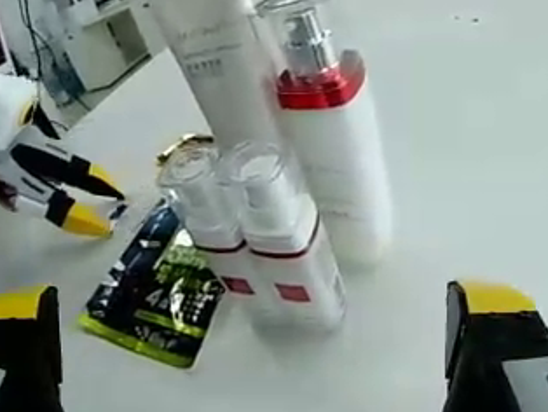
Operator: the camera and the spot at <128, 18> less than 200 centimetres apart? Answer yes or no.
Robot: No
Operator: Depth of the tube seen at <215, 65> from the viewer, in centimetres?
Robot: Depth: 17.5 centimetres.
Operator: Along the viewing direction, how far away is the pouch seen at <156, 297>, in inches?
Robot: Somewhere near 10.4 inches.
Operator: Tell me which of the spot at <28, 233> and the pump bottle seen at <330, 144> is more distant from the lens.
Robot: It's the spot at <28, 233>.
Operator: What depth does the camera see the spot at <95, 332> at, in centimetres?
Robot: Maybe 25.4 centimetres.
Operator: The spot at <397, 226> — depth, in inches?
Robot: Depth: 9.7 inches.
